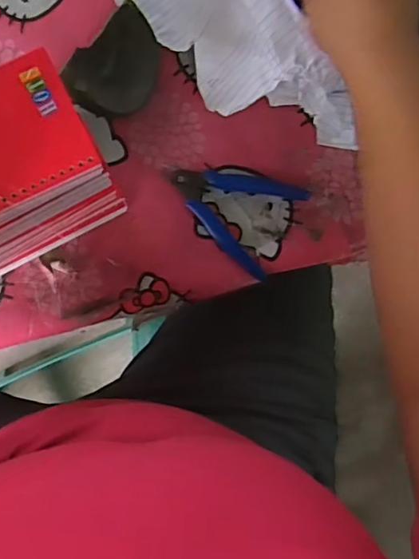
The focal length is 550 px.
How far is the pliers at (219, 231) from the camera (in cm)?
46.4
